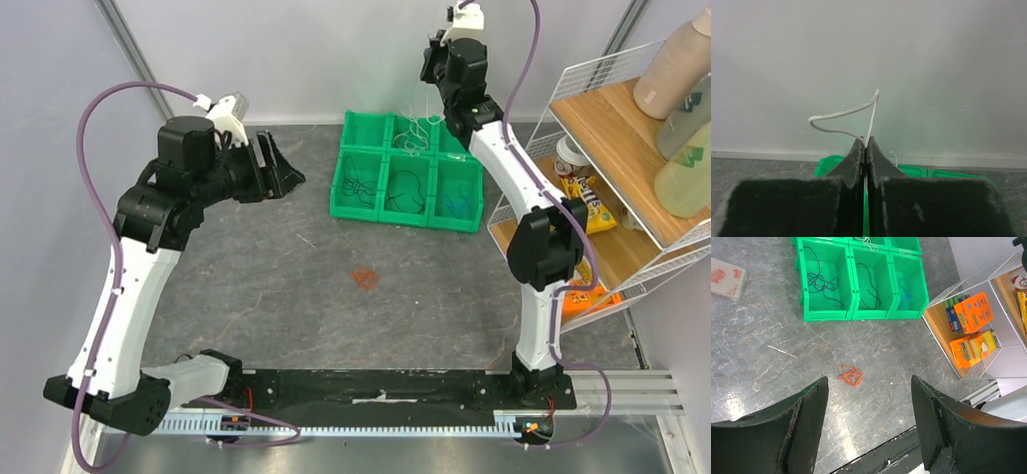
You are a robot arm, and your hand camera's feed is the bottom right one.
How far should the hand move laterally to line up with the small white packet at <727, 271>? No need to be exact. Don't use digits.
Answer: left: twenty-nine centimetres
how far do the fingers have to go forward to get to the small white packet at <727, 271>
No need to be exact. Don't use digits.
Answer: thirty-one centimetres
